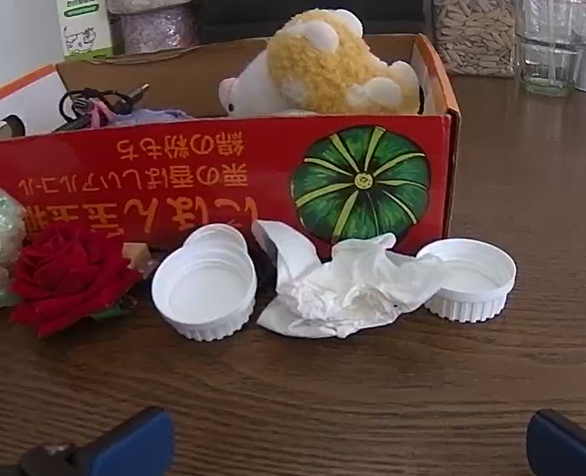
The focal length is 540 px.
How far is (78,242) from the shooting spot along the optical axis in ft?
0.722

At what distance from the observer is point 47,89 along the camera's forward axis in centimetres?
43.9

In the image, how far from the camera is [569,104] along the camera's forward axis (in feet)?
1.581

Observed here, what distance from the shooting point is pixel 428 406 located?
0.172m

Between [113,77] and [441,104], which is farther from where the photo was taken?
[113,77]

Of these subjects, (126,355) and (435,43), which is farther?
(435,43)

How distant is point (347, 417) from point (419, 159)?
0.109 metres

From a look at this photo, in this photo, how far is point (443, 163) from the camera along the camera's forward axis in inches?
8.65

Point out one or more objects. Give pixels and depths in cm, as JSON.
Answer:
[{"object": "crumpled tissue", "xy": [352, 286], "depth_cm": 20.2}, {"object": "red cardboard box", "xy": [176, 187], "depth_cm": 24.2}]

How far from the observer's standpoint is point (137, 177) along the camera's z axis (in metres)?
0.241

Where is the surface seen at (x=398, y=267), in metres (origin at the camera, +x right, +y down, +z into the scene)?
(0.040, 0.011, 0.203)

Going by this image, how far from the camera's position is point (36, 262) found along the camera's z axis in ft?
0.687

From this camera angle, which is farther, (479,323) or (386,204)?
(386,204)

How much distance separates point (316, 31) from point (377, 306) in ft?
0.596

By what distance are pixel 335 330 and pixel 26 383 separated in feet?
0.416

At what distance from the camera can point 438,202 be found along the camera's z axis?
0.752 ft

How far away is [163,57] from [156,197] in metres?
0.240

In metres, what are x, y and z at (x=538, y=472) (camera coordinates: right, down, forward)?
(0.058, 0.056, 0.113)
